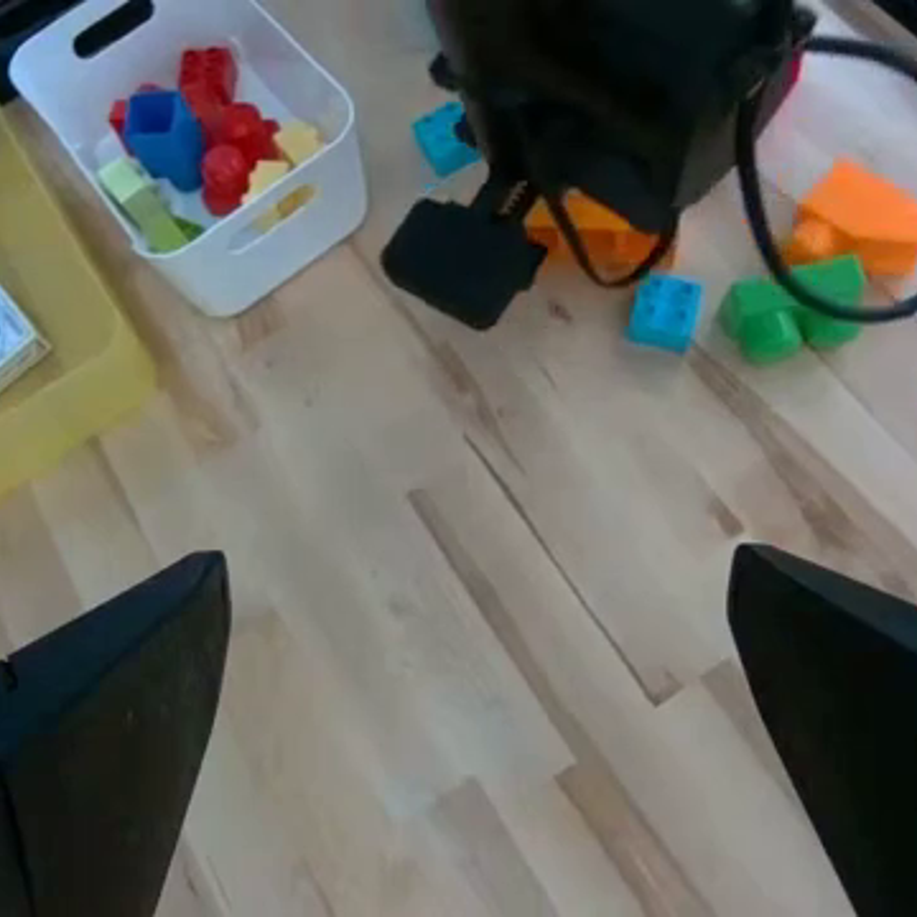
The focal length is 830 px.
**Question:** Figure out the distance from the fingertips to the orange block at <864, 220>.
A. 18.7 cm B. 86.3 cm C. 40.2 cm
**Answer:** C

